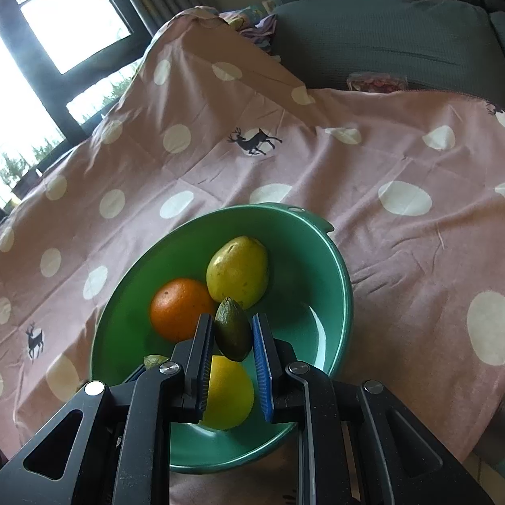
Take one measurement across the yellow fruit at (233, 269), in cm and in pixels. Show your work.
True size ~ 5.0 cm
Edges: (209, 263), (268, 278)
Apparent size = sqrt((268 - 209)**2 + (278 - 263)**2) = 61 px
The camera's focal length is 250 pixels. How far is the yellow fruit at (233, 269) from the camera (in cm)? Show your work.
Depth = focal length * true size / apparent size = 250 * 5.0 / 61 = 20.5 cm
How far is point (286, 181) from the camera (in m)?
0.331
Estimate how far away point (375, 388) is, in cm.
6.4
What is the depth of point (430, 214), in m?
0.199
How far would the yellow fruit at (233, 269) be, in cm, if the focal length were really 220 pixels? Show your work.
Depth = focal length * true size / apparent size = 220 * 5.0 / 61 = 18.0 cm
